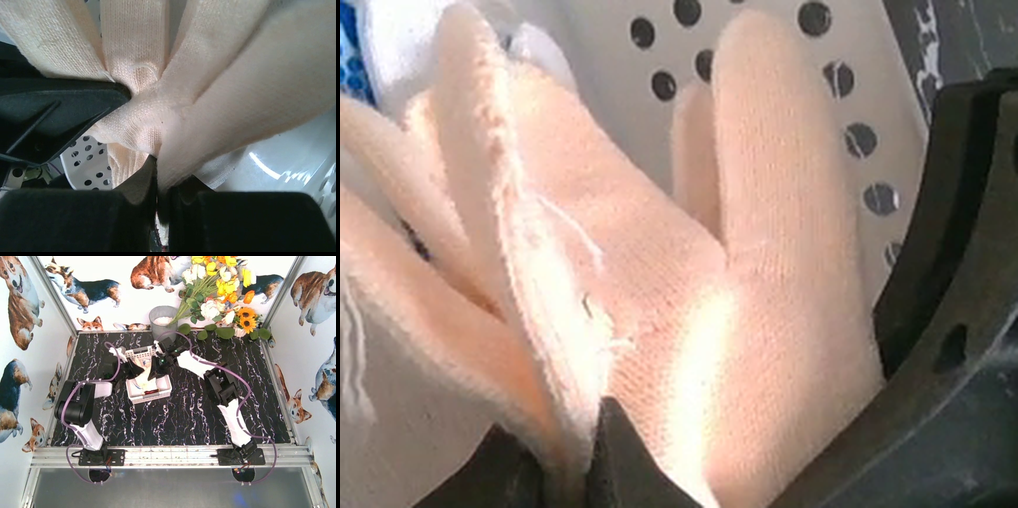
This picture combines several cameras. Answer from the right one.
* **direct distance the spot at pixel 930,331–the peach glove at 637,295:** 5.7 centimeters
* **measured depth of the peach glove at 637,295:** 18.8 centimeters
* **the spot at pixel 772,312 observed depth:** 18.8 centimeters
* **closer one (the spot at pixel 930,331, the spot at pixel 629,261):** the spot at pixel 930,331
